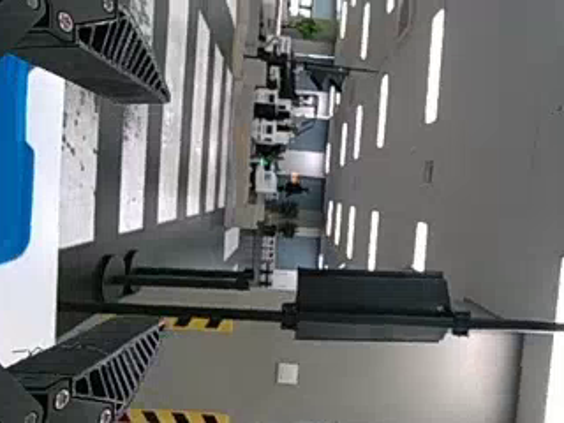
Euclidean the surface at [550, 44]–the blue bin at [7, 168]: 2.96 metres
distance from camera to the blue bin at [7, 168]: 0.41 metres
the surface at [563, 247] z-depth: 2.09 metres
